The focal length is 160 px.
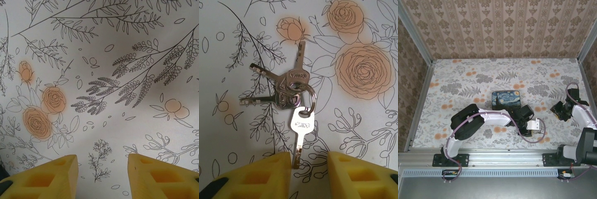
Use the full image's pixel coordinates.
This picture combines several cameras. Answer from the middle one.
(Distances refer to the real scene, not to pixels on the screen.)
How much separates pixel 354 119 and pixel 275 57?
6.5cm

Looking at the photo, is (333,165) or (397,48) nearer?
(333,165)

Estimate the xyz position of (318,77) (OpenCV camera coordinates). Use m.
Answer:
(0.013, -0.014, 0.105)

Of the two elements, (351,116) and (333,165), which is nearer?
(333,165)

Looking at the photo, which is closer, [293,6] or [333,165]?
[333,165]

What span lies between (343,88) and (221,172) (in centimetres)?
9.0

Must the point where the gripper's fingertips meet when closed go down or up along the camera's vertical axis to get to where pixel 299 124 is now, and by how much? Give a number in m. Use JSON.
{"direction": "up", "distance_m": 0.020}

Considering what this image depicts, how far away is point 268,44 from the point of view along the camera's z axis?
10.9 cm

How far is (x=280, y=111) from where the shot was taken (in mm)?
101

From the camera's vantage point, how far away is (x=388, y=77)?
4.09 inches

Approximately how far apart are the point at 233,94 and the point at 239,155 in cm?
3.8

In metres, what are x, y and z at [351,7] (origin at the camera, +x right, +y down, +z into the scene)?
(0.038, -0.066, 0.113)

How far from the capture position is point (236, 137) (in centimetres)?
9.9

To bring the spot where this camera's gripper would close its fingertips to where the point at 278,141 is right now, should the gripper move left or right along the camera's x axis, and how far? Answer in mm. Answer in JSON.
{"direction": "left", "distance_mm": 18}

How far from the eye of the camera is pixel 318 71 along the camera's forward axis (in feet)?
0.345

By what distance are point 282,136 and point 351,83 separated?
55 millimetres

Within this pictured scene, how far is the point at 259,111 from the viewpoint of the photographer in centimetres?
10.1

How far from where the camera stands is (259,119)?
0.329 ft

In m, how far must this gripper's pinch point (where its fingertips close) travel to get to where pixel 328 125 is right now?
0.023

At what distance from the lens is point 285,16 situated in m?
0.113

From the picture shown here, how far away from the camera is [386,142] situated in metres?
0.097

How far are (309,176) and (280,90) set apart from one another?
0.054 meters

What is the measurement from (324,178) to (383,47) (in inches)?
3.70

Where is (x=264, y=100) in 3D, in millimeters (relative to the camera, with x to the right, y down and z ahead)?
(-21, 0, 102)

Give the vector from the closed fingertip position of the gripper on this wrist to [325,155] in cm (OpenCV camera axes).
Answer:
(1.0, -0.1, 0.3)
